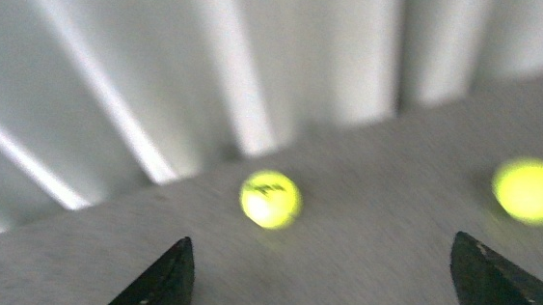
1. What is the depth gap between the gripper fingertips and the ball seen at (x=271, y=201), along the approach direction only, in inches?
11.9 in
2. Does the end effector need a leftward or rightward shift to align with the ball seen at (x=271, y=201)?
left
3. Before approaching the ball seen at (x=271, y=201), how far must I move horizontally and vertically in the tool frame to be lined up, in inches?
left 0.7 in and down 7.6 in
